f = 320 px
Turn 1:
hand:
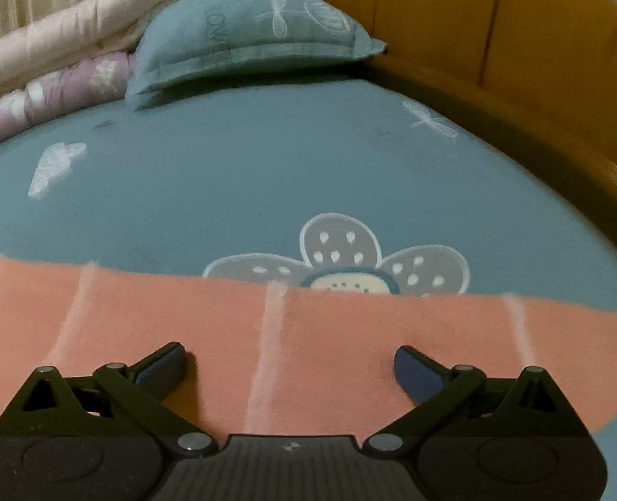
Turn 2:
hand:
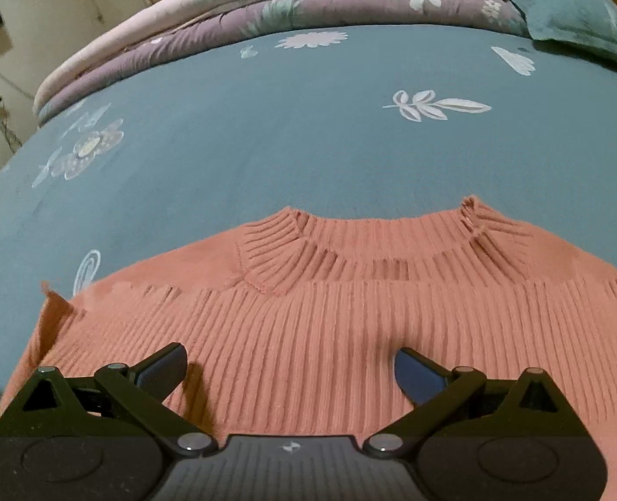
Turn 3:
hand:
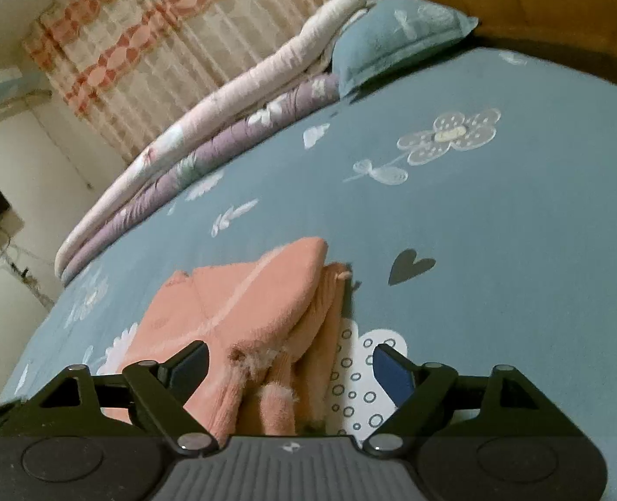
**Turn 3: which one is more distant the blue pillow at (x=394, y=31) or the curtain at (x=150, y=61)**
The curtain

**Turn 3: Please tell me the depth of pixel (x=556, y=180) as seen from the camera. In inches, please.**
8.9 inches

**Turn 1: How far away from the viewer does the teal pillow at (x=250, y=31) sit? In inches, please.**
16.4 inches

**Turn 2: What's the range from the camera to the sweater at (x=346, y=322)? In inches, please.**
6.2 inches

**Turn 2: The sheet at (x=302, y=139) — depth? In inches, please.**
12.0 inches

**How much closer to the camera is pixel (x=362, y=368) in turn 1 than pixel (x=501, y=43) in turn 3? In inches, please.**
15.4 inches

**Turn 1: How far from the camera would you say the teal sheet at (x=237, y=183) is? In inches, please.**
10.5 inches

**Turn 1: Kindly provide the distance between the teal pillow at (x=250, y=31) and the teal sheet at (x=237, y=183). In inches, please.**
12.7 inches

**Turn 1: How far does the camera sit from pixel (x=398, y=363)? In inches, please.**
5.0 inches

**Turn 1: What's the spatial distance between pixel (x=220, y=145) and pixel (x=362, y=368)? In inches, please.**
10.8 inches

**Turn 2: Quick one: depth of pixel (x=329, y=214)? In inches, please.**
9.2 inches

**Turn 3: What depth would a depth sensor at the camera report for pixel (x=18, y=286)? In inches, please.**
56.0 inches

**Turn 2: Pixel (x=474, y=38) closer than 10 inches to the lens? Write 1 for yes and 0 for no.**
0

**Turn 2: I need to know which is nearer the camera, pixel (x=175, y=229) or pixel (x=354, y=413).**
Pixel (x=354, y=413)

